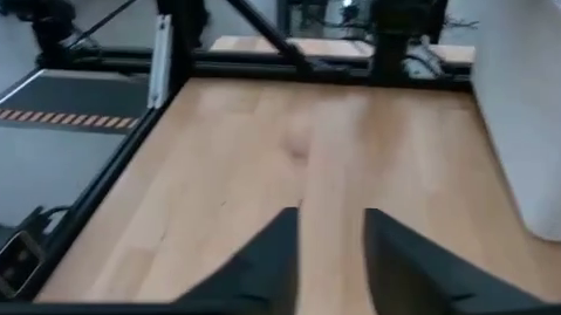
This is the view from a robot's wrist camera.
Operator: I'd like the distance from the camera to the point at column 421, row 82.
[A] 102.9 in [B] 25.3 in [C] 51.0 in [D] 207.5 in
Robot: [B]
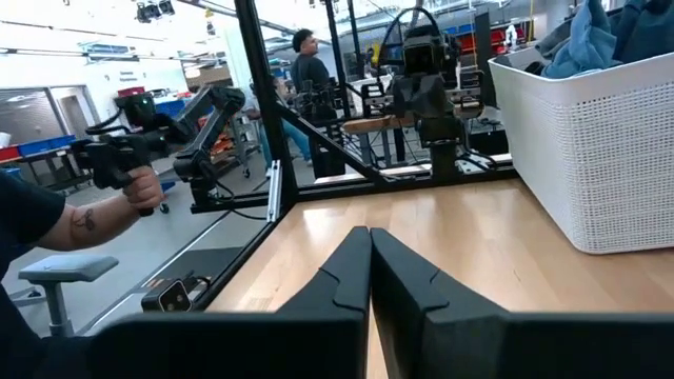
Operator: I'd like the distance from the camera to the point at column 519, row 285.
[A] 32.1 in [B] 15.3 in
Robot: [B]
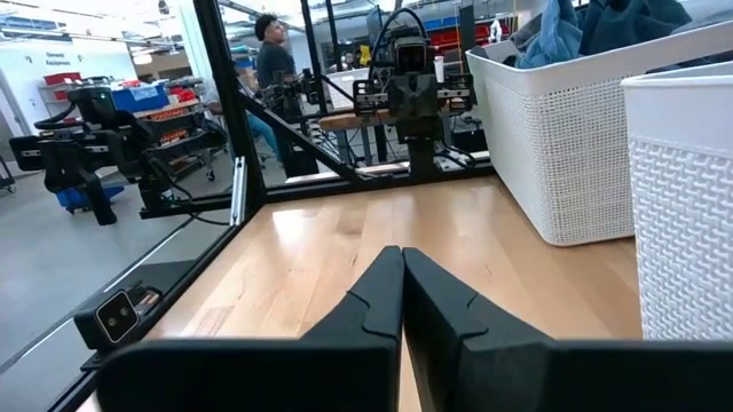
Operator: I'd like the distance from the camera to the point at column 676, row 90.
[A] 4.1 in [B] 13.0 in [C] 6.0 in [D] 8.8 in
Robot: [C]
